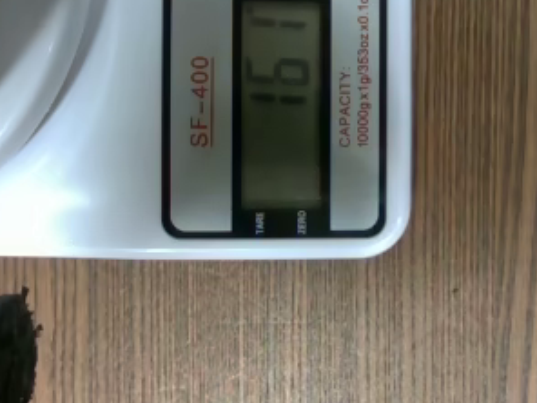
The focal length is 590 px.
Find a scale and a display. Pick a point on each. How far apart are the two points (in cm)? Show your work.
Scale: at (178, 124), depth ≈ 14.6 cm
Display: at (282, 75), depth ≈ 14.7 cm
Offset across the image ≈ 2.8 cm
Depth offset = 14.7 - 14.6 = 0.1 cm
Straight-line distance = √(offset across the image² + depth offset²) = √(2.8² + 0.1²) = 2.8 cm
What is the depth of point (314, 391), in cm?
16.6
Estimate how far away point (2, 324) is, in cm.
8.6
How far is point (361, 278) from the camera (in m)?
0.165
